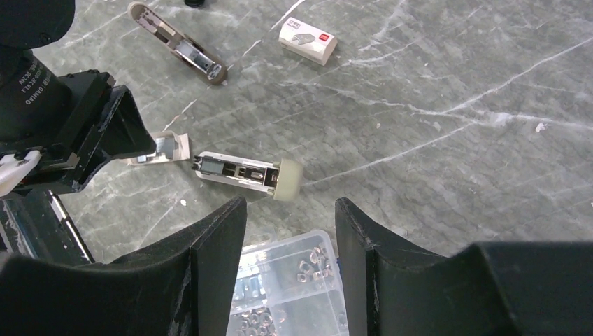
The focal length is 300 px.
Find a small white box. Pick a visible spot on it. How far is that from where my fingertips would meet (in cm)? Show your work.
Where the fingertips would meet: at (290, 204), depth ~ 14.9 cm
Small white box: at (303, 38), depth ~ 30.5 cm
Forward = object depth - fingertip depth = 30.5 - 14.9 = 15.6 cm
Right of the fingertips ~ 0.8 cm
Down from the fingertips ~ -14.7 cm
Straight-line distance = sqrt(forward**2 + right**2 + down**2) = sqrt(15.6**2 + 0.8**2 + (-14.7)**2) = 21.4 cm
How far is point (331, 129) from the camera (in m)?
0.31
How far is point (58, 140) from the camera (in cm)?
19.1
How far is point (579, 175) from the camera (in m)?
0.26
